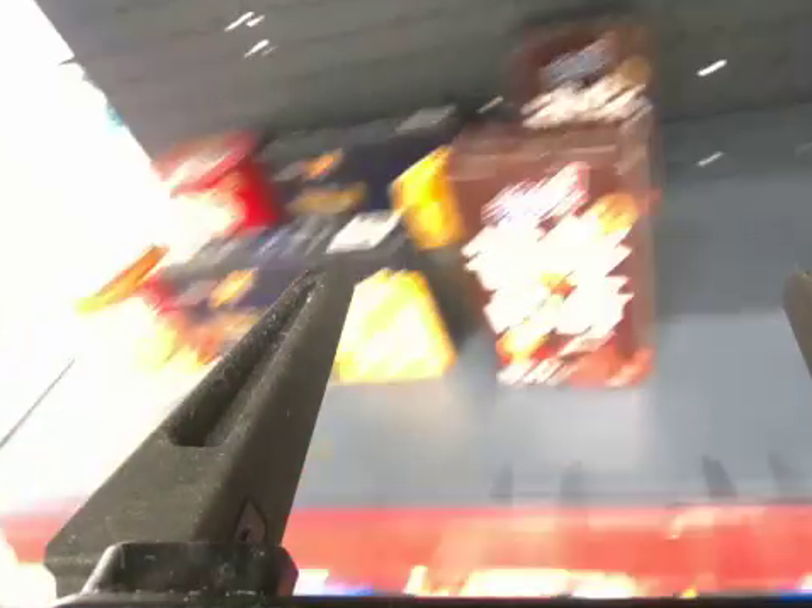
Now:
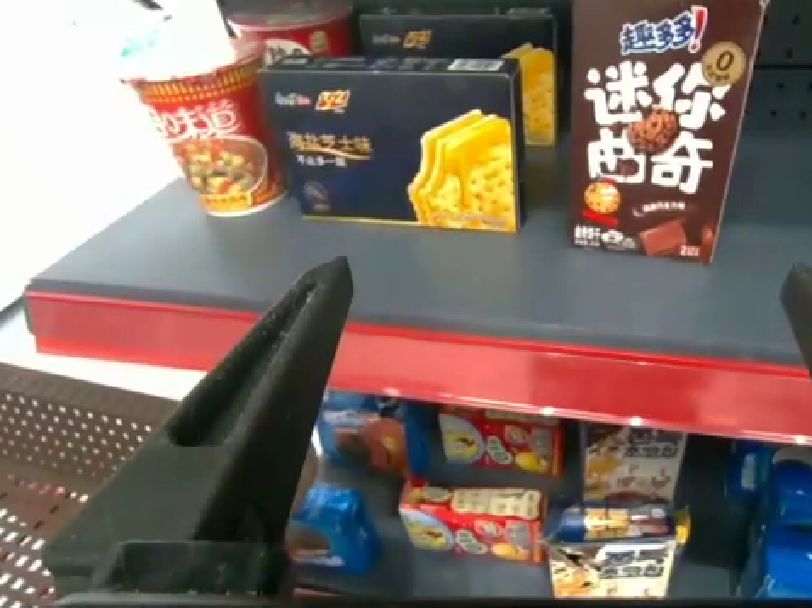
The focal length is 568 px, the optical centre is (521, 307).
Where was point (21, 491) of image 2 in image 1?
out of view
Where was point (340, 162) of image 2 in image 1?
hidden
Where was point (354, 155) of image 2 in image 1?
hidden
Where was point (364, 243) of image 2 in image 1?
hidden
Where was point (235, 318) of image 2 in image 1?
hidden
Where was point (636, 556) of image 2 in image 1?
out of view
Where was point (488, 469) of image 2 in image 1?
hidden
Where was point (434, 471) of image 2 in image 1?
hidden
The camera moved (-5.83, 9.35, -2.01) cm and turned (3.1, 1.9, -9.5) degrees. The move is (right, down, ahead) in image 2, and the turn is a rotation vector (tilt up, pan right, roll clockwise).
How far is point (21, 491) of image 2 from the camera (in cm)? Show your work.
Match in image 1: out of view, so can't triangulate
Depth ≈ 36.4 cm
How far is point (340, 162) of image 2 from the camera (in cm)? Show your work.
Match in image 1: hidden, so can't triangulate
Depth ≈ 35.2 cm
